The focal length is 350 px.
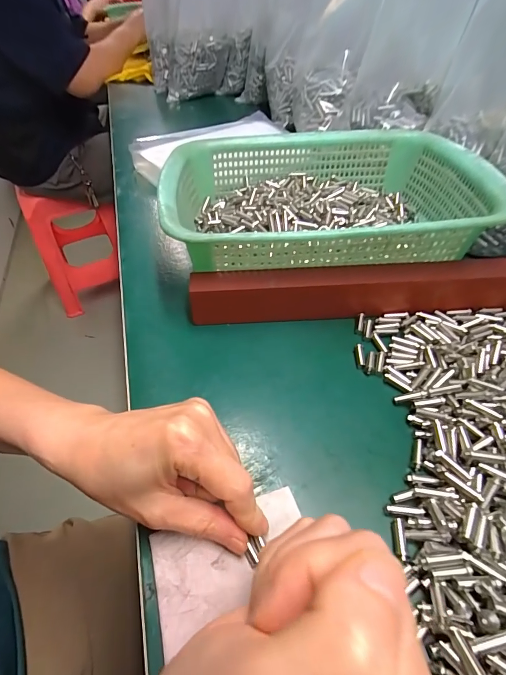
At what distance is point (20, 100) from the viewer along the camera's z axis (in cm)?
87.3

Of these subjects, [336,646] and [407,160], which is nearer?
[336,646]

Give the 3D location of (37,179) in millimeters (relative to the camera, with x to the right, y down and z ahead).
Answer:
(-661, -477, 1057)

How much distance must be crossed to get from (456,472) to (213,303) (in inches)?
7.90

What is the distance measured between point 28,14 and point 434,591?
3.860ft

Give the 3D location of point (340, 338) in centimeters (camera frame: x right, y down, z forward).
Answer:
(7.2, 0.2, 30.1)

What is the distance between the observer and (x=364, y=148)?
43.1 centimetres

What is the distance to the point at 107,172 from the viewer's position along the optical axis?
1.118 meters

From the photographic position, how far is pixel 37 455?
0.185 m

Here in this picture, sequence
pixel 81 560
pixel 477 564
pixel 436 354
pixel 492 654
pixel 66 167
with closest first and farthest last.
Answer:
pixel 492 654, pixel 477 564, pixel 436 354, pixel 81 560, pixel 66 167

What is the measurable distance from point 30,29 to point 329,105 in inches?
29.67

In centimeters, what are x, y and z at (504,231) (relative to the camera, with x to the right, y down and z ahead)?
(23.6, -9.8, 35.3)

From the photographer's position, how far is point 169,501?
169 mm

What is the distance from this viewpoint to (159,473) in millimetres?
163

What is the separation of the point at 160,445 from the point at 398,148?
1.412 feet

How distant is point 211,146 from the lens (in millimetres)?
413

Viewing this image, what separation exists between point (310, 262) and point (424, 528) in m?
0.204

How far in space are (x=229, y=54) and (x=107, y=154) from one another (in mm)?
539

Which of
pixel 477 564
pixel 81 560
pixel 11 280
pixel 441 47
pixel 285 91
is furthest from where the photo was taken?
pixel 11 280

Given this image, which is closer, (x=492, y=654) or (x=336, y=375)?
(x=492, y=654)

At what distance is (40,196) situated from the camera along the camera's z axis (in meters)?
1.131

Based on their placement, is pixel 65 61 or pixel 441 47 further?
pixel 65 61

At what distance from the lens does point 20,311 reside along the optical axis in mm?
1682
